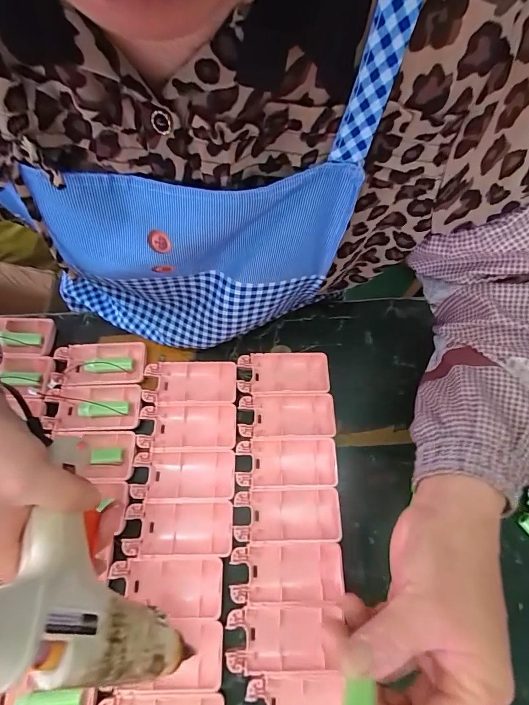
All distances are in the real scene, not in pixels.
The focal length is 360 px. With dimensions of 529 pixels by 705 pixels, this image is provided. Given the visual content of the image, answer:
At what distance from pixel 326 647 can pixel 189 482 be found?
0.174 metres

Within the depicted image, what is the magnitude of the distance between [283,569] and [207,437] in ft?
0.439

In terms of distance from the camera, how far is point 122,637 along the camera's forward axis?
0.223 m

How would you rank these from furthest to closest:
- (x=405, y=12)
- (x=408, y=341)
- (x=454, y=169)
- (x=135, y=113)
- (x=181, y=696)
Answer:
(x=408, y=341) → (x=181, y=696) → (x=454, y=169) → (x=135, y=113) → (x=405, y=12)

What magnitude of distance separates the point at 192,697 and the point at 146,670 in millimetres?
76

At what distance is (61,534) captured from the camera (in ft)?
0.744

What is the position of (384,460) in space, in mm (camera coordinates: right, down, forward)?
(118, 106, 355)

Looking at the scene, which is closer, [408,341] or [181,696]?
[181,696]

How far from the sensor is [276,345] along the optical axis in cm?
40.5

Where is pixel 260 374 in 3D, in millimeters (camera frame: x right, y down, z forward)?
(-5, 23, 389)

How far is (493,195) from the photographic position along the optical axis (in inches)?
8.80

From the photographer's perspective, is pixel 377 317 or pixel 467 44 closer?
pixel 467 44

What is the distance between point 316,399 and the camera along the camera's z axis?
1.211ft

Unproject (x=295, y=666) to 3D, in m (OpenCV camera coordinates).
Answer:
(0.025, 0.247, 0.286)

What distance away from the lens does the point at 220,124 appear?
187mm

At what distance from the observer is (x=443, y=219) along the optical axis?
251mm

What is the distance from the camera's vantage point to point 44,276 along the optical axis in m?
0.644

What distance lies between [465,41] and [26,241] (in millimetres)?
789

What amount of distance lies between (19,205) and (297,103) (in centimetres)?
22.3

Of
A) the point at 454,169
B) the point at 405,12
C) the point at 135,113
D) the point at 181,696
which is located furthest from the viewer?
the point at 181,696

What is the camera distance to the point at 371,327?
1.370ft

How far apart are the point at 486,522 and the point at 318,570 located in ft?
0.538

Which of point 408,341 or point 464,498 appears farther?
point 408,341
